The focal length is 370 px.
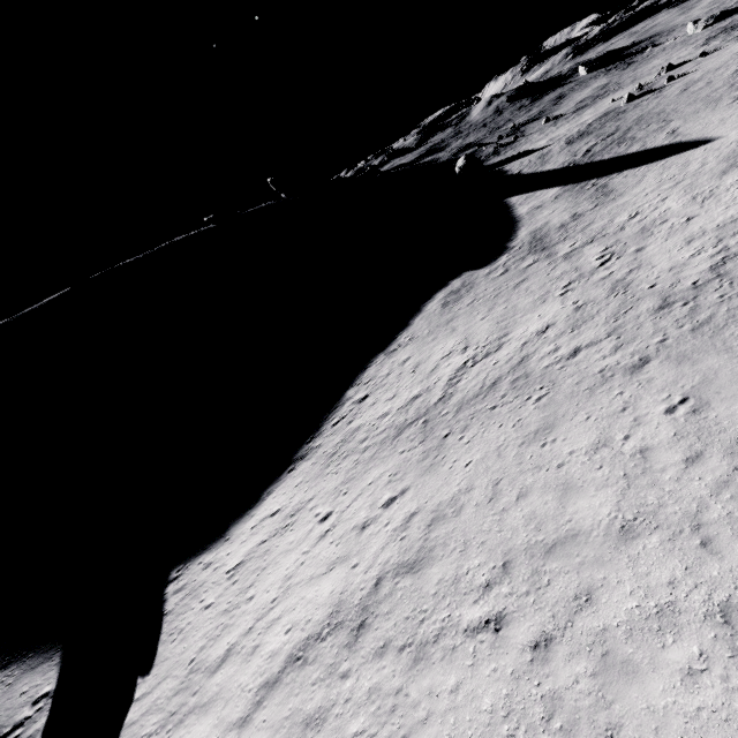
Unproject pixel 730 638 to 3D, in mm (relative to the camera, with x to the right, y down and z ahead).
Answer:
(6100, 4543, 6227)

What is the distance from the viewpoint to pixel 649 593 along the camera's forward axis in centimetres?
735

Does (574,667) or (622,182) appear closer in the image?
(574,667)

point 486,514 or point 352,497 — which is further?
point 352,497

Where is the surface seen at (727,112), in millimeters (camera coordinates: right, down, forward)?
(28169, -20186, 29031)

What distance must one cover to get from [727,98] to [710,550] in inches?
1668

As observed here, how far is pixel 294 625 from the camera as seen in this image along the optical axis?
477 inches

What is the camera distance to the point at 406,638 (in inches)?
374

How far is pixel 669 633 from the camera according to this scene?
22.0 ft

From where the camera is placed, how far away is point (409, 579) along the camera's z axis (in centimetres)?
1092

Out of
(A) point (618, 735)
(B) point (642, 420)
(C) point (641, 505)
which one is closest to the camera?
(A) point (618, 735)

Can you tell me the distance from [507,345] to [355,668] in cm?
1480

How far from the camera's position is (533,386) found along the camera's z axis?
14938mm

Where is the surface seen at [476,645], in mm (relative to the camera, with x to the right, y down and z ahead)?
(2445, 6262, 8367)

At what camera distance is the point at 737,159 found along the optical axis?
22828mm

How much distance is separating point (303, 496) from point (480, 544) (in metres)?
10.5

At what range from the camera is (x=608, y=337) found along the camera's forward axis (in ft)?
48.9

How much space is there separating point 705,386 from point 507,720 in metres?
9.90

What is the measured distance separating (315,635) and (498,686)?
19.6ft

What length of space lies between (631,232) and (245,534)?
2806cm

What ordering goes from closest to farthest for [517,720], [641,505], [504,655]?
1. [517,720]
2. [504,655]
3. [641,505]

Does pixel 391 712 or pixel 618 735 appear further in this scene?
pixel 391 712

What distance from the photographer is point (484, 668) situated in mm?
7906
